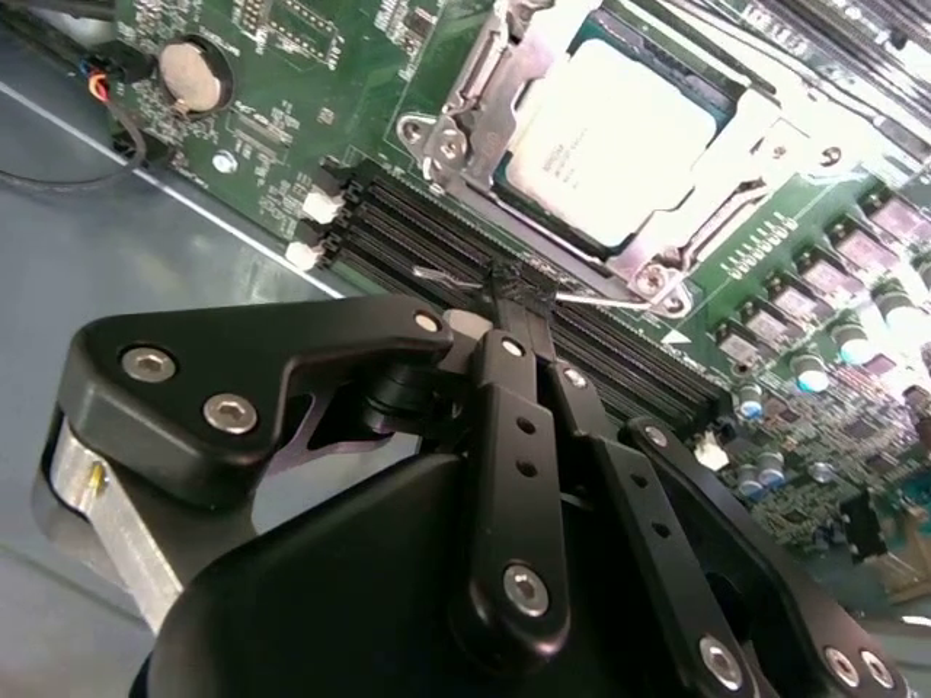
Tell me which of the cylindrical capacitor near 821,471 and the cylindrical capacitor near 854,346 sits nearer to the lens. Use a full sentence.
The cylindrical capacitor near 821,471 and the cylindrical capacitor near 854,346 differ in depth, and the closer of them is the cylindrical capacitor near 854,346.

